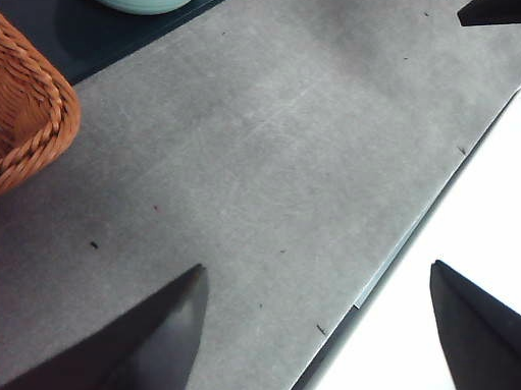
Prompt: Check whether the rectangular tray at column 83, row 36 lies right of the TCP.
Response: No

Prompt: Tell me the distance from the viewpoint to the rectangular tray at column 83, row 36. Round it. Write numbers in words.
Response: Thirty-four centimetres

